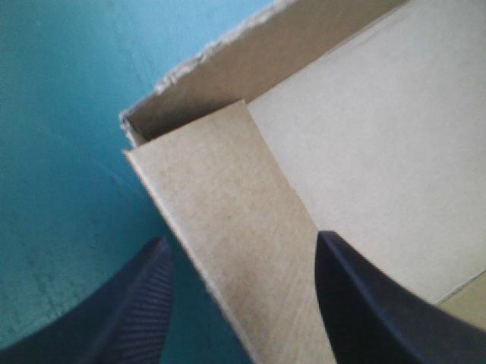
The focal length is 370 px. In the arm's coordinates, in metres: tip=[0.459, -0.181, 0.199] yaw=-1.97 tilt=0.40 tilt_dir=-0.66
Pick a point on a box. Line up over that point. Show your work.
Box: pixel (331, 115)
Where the gripper would land: (222, 217)
Gap right in the picture ≈ 0.073 m
Gap up in the picture ≈ 0.064 m
Picture right, in the arm's axes = (cos(yaw), sin(yaw)) = (cos(-1.97), sin(-1.97)) = (-0.389, -0.921)
Picture up, in the arm's axes = (-sin(yaw), cos(yaw)) = (0.921, -0.389)
Move = gap right * picture right + gap up * picture up = 0.073 * (-0.389, -0.921) + 0.064 * (0.921, -0.389) = (0.031, -0.092) m
Goal = tip + move = (0.459, -0.181) + (0.031, -0.092) = (0.490, -0.273) m
Length of the move = sqrt(0.031^2 + (-0.092)^2) = 0.097 m
Lined up to begin with (within 0.02 m)? 0.097 >= 0.02, so no
